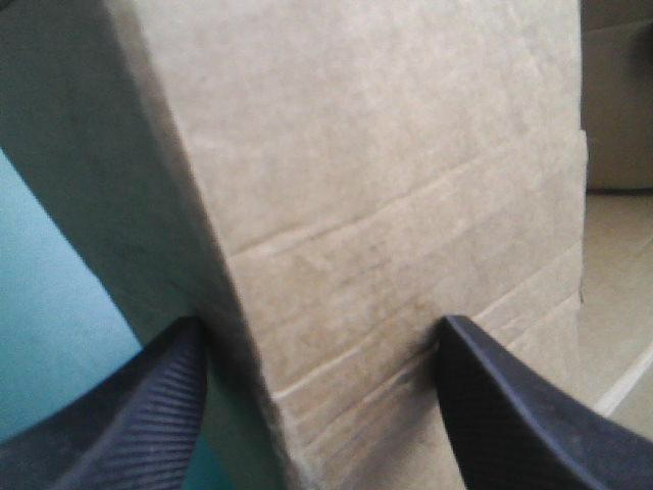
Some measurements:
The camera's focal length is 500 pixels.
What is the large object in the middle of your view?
It is a piece of creased brown cardboard, possibly part of a box.

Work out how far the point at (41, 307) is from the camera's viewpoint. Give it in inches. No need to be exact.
13 inches

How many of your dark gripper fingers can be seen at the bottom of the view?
Two

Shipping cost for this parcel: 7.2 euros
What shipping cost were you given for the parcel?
7.2 euros

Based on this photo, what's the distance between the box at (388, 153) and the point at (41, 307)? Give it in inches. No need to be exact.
12 inches

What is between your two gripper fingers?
A piece of brown cardboard

